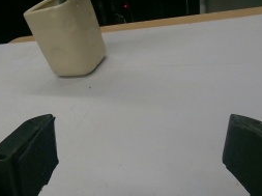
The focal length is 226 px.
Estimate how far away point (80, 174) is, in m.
0.213
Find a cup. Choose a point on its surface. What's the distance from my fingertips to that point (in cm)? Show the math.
Where the fingertips would meet: pixel (139, 134), depth ≈ 11.2 cm
Cup: pixel (67, 41), depth ≈ 31.5 cm
Forward = object depth - fingertip depth = 31.5 - 11.2 = 20.3 cm
Right of the fingertips ≈ -8.5 cm
Down from the fingertips ≈ -11.9 cm
Total distance = √(forward² + right² + down²) = √(20.3² + (-8.5)² + (-11.9)²) = 25.0 cm
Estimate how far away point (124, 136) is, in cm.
23.5
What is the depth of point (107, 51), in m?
0.412
